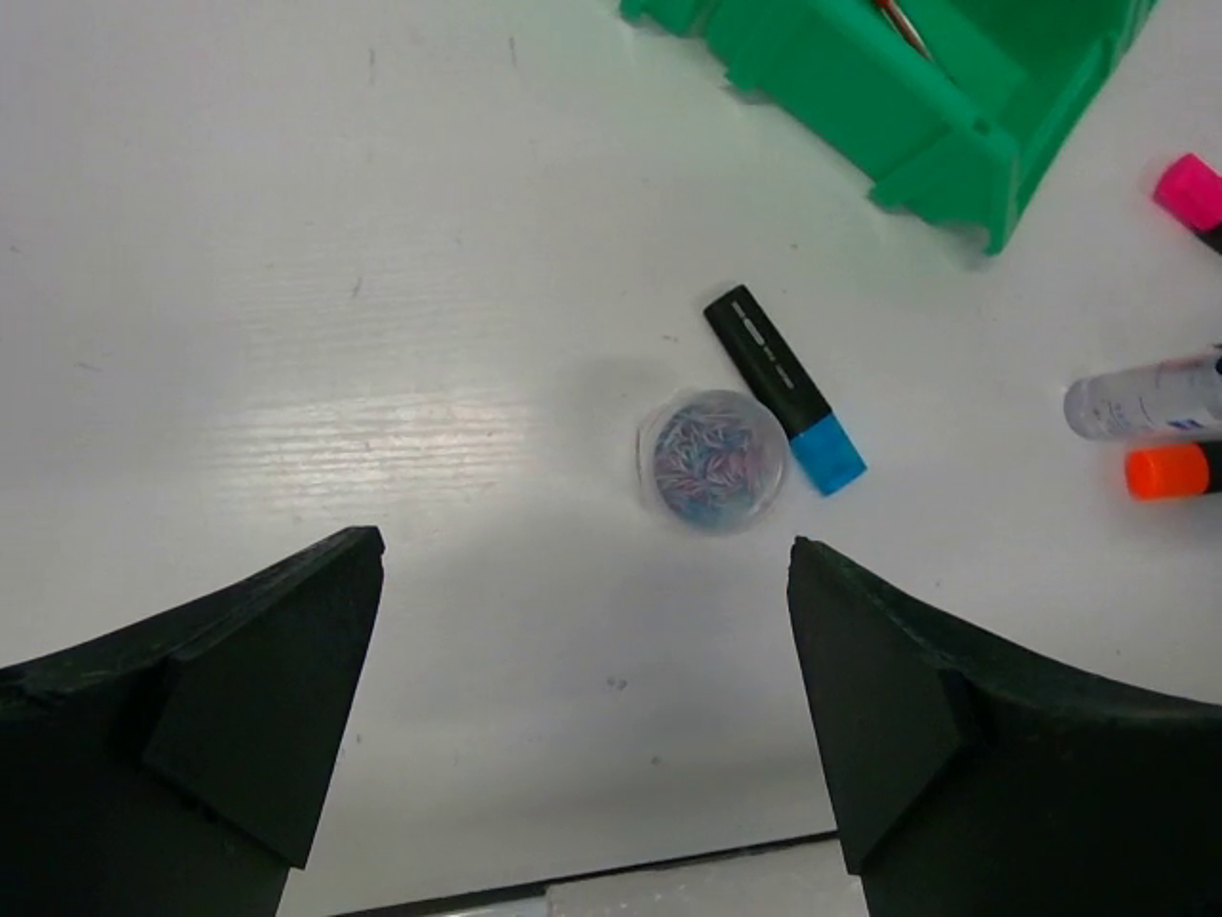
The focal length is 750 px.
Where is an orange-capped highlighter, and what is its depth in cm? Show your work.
Location: (1186, 469)
Opposite edges: (1172, 446), (1176, 497)
Size in the image = sqrt((1176 - 1172)^2 + (497 - 446)^2) = 51 px
Real size ≈ 2.6 cm
Depth = focal length * real size / size in the image = 750 * 2.6 / 51 = 38.2 cm
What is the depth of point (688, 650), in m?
0.35
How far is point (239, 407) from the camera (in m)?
0.32
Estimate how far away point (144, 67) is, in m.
0.32
